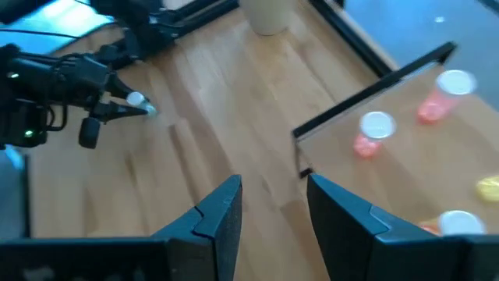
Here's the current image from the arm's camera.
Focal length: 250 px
Question: For a person standing where the camera is and facing the same way, which hand, left or right, is farther from the white cap at 460,222?
Answer: left

Question: Hit the white cap at 460,222 sideways toward the farthest side edge of the frame. Which way is that, left or right?
Answer: left

Question: Where should a robot be, right or left of the pink bottle at 456,82, to push it away from the side edge of the picture it's nearest?
Answer: right

